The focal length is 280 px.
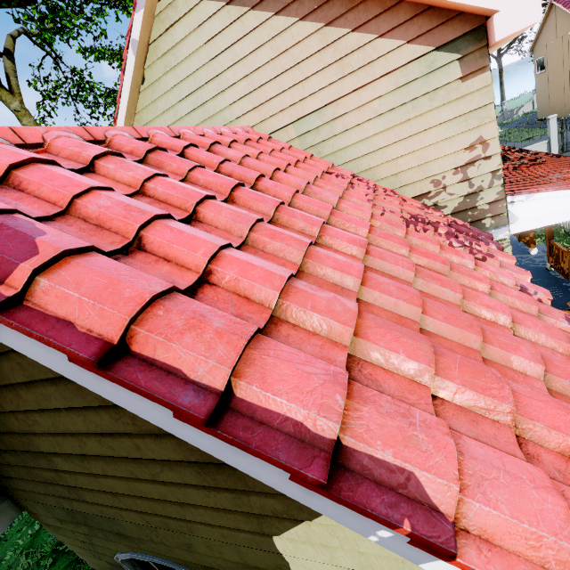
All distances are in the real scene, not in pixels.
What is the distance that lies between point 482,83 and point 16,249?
5.79 metres

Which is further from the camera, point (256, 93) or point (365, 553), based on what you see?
point (256, 93)

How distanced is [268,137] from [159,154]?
309cm

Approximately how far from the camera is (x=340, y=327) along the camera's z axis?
1437mm

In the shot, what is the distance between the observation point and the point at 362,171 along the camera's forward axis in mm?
5254

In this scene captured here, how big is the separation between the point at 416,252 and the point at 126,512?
3.67 m

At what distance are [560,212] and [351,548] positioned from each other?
5.88 metres

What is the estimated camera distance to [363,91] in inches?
185

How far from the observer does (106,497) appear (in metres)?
2.59

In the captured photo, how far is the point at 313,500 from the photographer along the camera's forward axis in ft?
3.16

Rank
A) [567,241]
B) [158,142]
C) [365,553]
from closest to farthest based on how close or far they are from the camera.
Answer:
1. [365,553]
2. [158,142]
3. [567,241]

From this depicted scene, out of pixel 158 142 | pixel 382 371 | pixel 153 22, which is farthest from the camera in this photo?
pixel 153 22

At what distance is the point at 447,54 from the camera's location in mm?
4191

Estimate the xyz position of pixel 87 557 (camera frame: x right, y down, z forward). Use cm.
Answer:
(-281, 388, 406)

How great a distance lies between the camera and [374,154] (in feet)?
16.6

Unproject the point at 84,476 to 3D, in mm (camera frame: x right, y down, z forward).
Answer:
(-1760, 1674, 2498)

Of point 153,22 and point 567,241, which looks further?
point 567,241

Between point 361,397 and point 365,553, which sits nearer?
point 361,397

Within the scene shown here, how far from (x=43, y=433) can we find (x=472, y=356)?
10.7 feet

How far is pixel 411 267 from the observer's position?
93.1 inches

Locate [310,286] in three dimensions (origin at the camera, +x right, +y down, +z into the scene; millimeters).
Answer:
(147, 8, 1646)

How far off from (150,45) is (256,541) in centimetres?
744

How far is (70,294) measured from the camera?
106 cm
